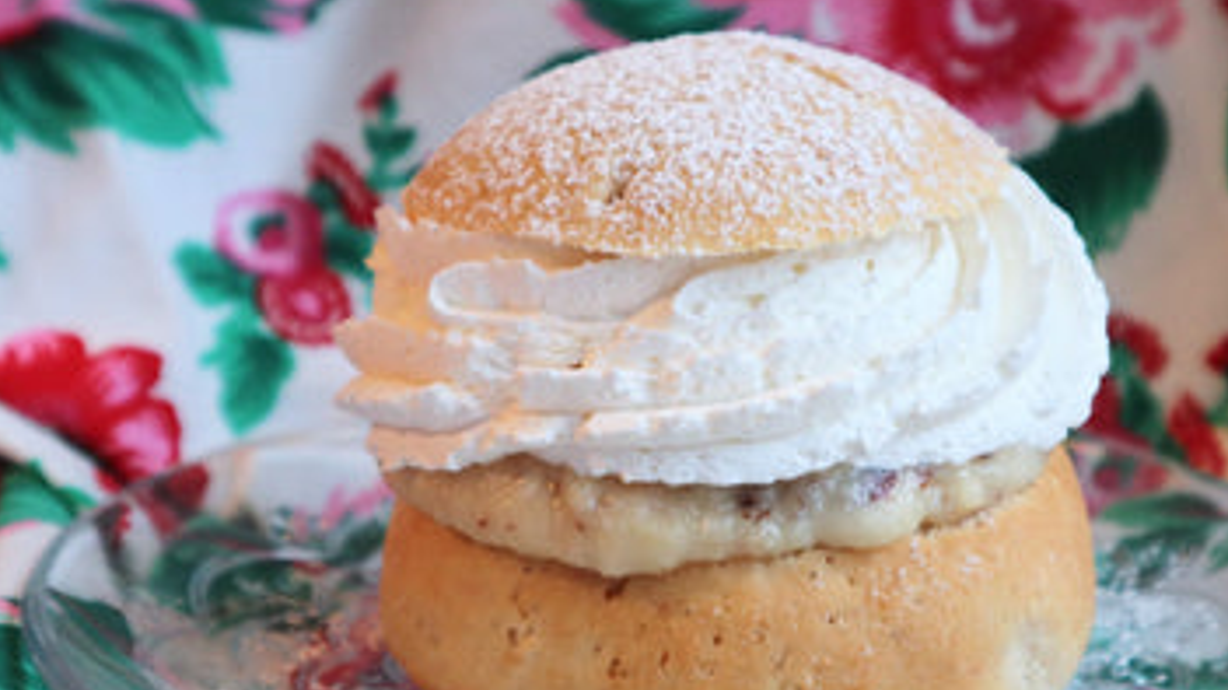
Question: In this picture, how far from the camera is pixel (260,278)? In cm, please.
Answer: 54.7 centimeters, roughly.

Question: From the camera, how far is the piped cream swirl at (732,352)? In cm, please.
Answer: I'd say 39.9 centimeters.

Question: Find the distance between the bun top lid at (711,152) and the camera. In cm, please.
Answer: The depth is 40.6 centimeters.

Question: Give me the range from the camera to the cream bun at (732,418). In cm, please.
Answer: 39.6 centimeters from the camera.

Question: Taking 20 centimeters as the threshold, is the bun bottom half at (760,649) beyond it from the camera? (yes/no)
Answer: yes

